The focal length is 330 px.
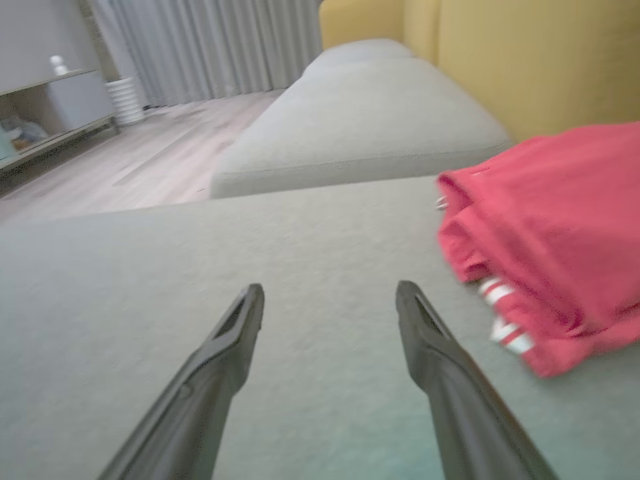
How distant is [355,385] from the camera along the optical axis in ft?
0.504

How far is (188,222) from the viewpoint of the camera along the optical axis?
333mm

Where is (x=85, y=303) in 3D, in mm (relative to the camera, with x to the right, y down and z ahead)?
(-172, 47, 238)

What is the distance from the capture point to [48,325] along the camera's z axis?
223 mm

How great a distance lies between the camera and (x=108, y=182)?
5.786 ft

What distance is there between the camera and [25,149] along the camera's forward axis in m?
2.083

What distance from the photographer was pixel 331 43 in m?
2.616

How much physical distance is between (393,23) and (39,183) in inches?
97.32

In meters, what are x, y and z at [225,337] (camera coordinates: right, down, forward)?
(-0.025, 0.025, 0.084)

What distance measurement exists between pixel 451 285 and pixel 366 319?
0.193ft

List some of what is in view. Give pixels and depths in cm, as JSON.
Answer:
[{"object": "garment", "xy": [598, 234], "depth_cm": 15.6}]

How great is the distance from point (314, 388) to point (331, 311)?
0.050 metres

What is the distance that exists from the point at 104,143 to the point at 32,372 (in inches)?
114.45

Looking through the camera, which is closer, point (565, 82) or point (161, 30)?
point (565, 82)

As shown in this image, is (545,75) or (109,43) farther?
(109,43)

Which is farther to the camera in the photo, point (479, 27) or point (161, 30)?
point (161, 30)

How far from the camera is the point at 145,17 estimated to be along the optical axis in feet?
10.696

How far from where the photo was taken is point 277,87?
3.475 meters
